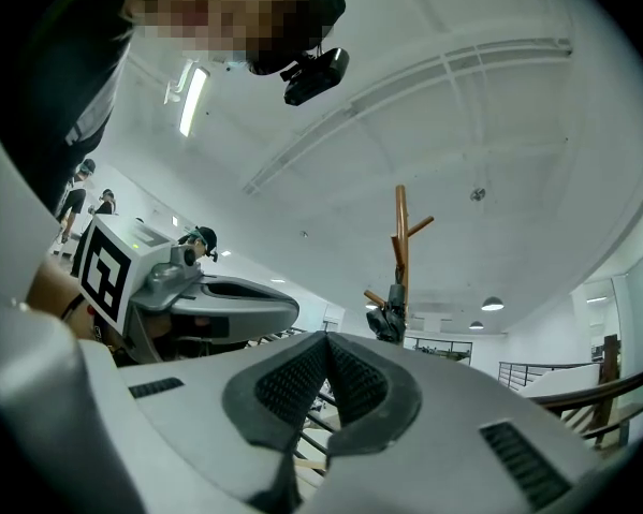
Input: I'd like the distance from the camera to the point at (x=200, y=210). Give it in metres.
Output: 3.62
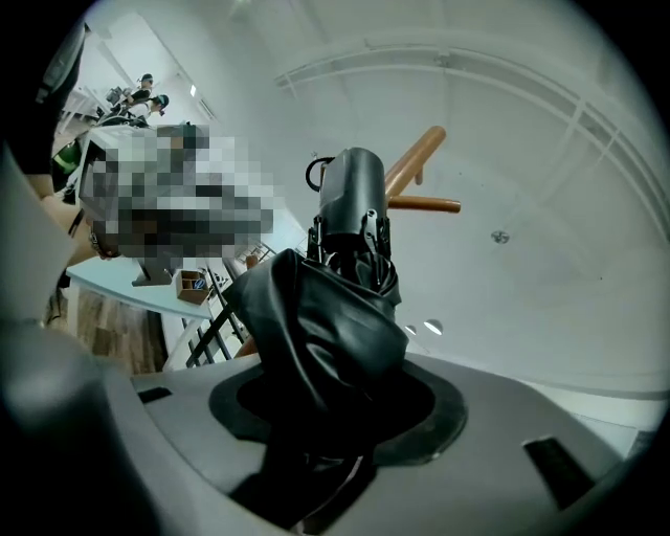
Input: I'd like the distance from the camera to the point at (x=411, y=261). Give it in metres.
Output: 4.29
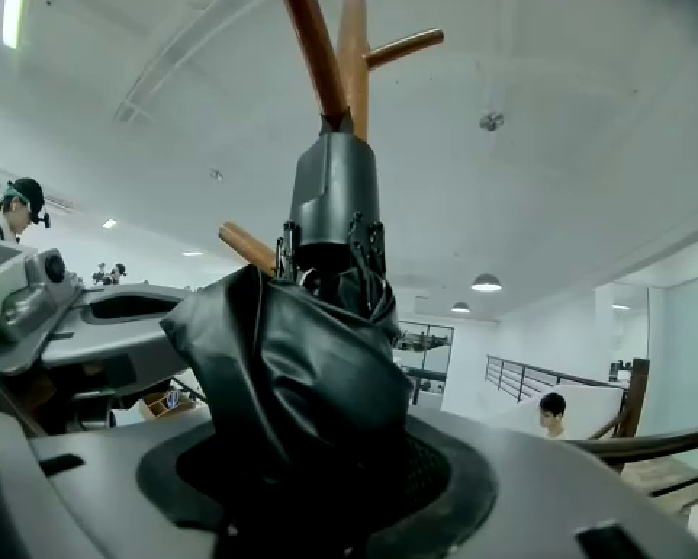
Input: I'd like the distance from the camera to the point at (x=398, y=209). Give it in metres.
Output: 3.94
